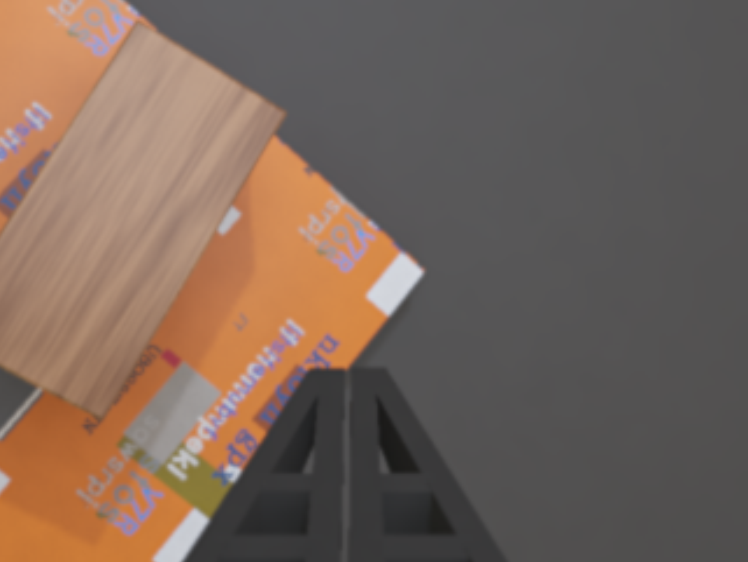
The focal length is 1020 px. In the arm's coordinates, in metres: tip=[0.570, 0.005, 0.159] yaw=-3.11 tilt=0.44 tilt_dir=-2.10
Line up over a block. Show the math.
Block: at (113, 222)
Spot straight below the gripper: (208, 305)
Offset right in the picture ≈ -0.028 m
Offset up in the picture ≈ 0.022 m
Picture right, in the arm's axes = (cos(yaw), sin(yaw)) = (cos(-3.11), sin(-3.11)) = (-1.000, -0.032)
Picture up, in the arm's axes = (-sin(yaw), cos(yaw)) = (0.032, -1.000)
Move = offset right × picture right + offset up × picture up = -0.028 × (-1.000, -0.032) + 0.022 × (0.032, -1.000) = (0.029, -0.021) m
Target = tip + move = (0.570, 0.005) + (0.029, -0.021) = (0.599, -0.016) m
Distance to move = √(0.029² + (-0.021)²) = 0.036 m
Lined up before moving (within 0.02 m)? 0.036 ≥ 0.02, so no
